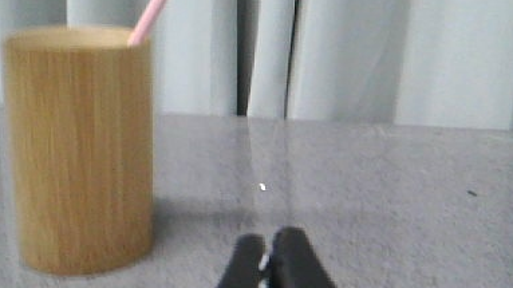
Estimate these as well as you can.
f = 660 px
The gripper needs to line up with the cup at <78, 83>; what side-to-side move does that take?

4.1 inches left

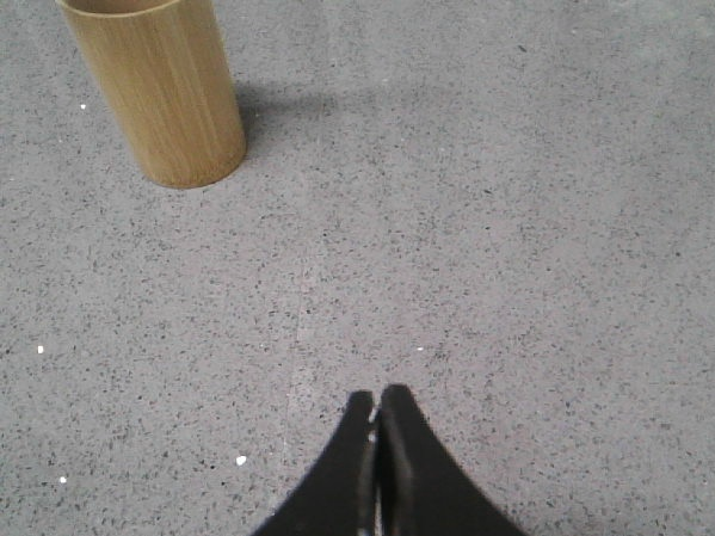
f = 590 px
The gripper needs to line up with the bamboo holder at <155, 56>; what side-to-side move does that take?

5.0 inches left

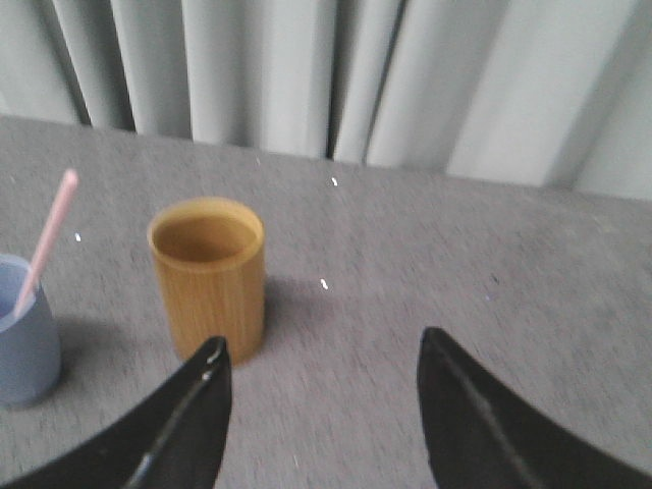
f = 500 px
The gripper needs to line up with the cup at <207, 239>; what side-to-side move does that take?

3.9 inches left

